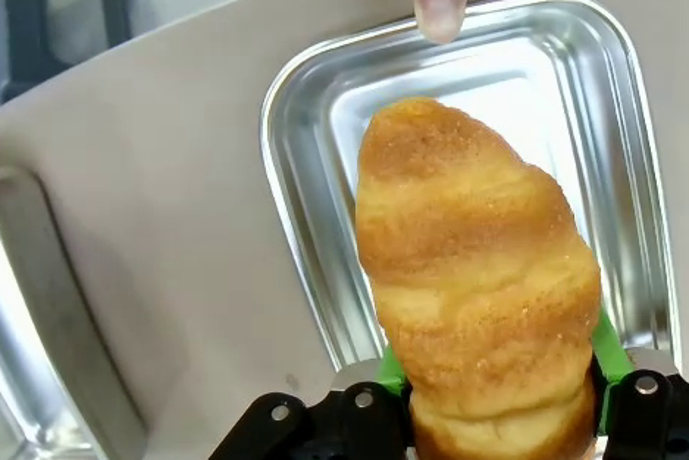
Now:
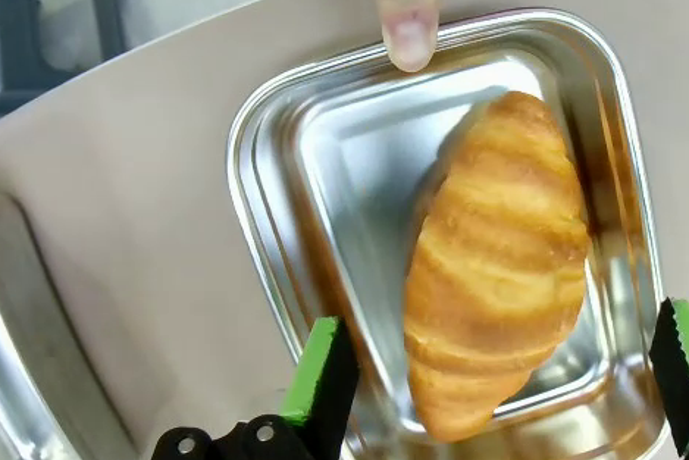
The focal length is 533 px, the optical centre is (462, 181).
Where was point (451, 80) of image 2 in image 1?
[471, 60]
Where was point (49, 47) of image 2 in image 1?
[56, 42]
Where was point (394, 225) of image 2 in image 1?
hidden
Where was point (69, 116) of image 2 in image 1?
[94, 92]
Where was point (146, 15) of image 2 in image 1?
[154, 13]
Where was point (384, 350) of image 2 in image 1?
hidden
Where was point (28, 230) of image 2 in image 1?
[46, 205]
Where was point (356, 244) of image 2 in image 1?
hidden
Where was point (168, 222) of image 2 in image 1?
[189, 197]
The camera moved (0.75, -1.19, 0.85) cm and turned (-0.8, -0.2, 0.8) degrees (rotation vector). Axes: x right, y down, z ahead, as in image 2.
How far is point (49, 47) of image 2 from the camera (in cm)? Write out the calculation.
Match in image 1: (56, 42)
Lens distortion: too large to triangulate
Depth ~ 92.0 cm
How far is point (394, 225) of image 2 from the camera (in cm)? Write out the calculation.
Match in image 1: hidden, so can't triangulate
Depth ~ 21.5 cm
